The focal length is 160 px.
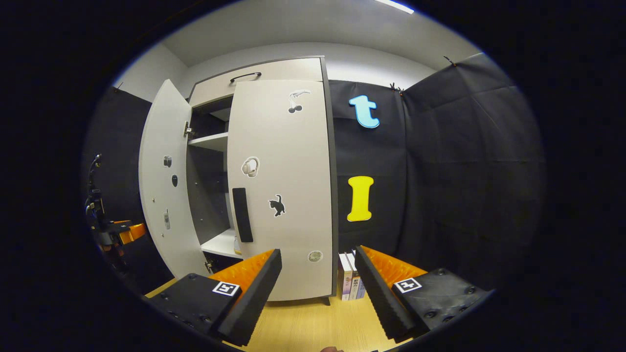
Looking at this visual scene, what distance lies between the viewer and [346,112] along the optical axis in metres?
0.964

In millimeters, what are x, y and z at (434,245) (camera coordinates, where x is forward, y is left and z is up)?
(663, -733, -450)

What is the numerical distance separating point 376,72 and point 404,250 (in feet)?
5.662

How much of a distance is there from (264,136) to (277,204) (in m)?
0.201

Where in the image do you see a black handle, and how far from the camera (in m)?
[242,215], 0.355 m

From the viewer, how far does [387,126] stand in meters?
0.991

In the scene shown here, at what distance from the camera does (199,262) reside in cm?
38.8

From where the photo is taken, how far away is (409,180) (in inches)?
38.38

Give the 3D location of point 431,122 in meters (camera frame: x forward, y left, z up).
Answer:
(0.737, -0.758, 0.415)

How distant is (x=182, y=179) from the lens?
0.393 metres

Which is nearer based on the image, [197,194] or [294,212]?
[294,212]

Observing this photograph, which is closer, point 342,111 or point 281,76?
point 281,76

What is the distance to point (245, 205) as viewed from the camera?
1.172 ft

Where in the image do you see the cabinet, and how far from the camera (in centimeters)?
(274, 68), 40.0 centimeters

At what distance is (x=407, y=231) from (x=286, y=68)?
4.150 ft

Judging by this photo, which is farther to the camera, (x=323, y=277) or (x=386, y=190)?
(x=386, y=190)

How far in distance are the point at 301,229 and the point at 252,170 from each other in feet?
0.696

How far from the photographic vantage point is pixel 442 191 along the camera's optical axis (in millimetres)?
677

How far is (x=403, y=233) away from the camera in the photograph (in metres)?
0.966
